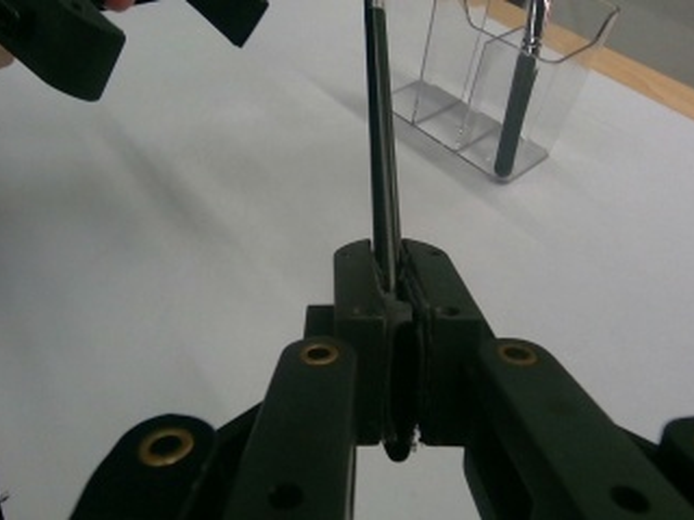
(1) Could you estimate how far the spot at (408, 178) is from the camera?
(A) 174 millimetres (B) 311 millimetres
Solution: B
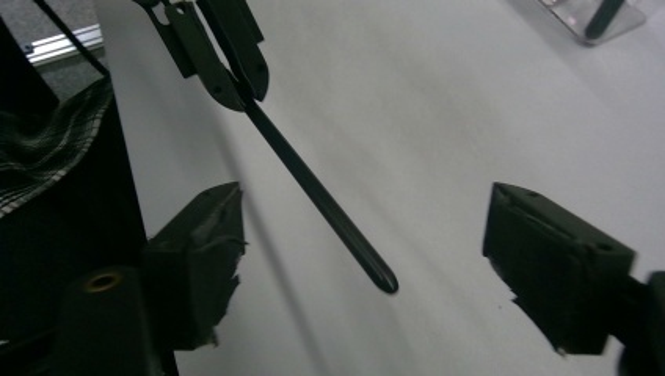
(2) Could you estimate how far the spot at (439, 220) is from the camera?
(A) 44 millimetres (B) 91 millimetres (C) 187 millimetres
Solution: C
